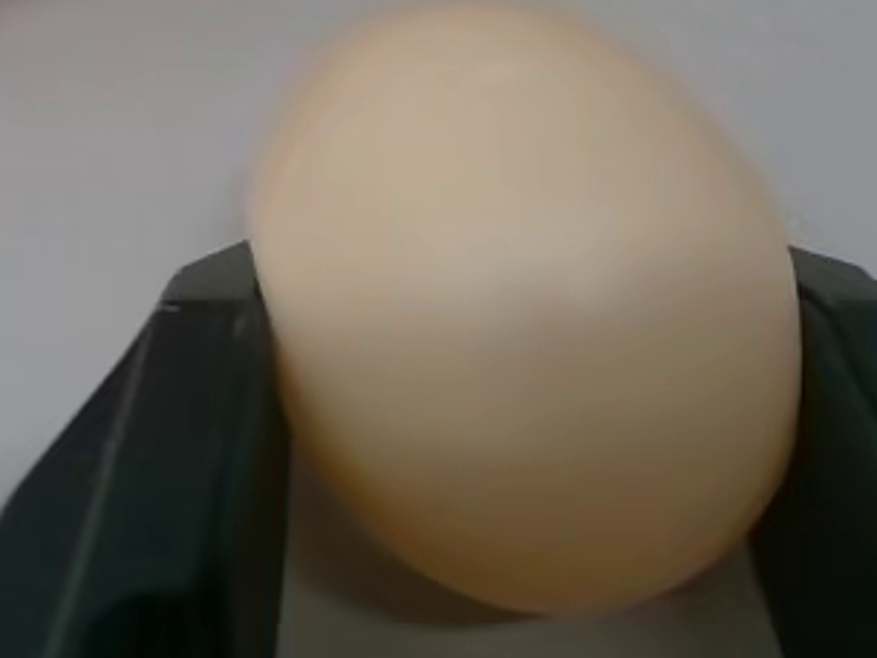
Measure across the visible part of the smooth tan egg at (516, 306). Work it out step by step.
Physical size ~ 3.6 cm
Edge pixels: (277, 357), (788, 249)
Size in the image = sqrt((788 - 277)**2 + (357 - 249)**2) = 522 px
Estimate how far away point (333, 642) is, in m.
0.087
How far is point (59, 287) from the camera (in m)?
0.104
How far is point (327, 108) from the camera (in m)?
0.082
